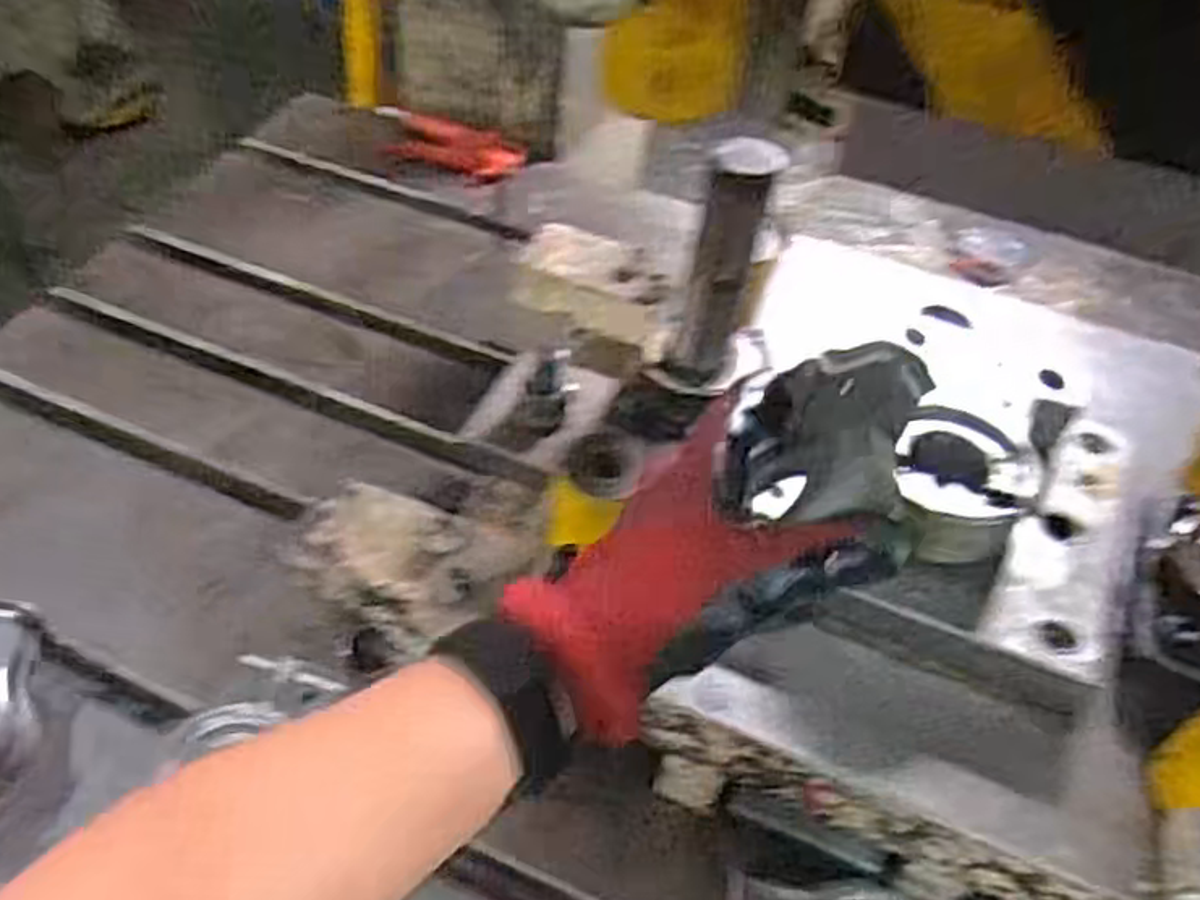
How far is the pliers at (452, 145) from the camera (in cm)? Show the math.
Edge pixels: (376, 111), (527, 152)
Real span across the line of sight ≈ 15.9 cm
Span in pixels = sqrt((527 - 376)^2 + (152 - 111)^2) = 156 px
Focal length ≈ 1020 px
Depth = focal length * real span / span in pixels = 1020 * 15.9 / 156 = 104.0 cm
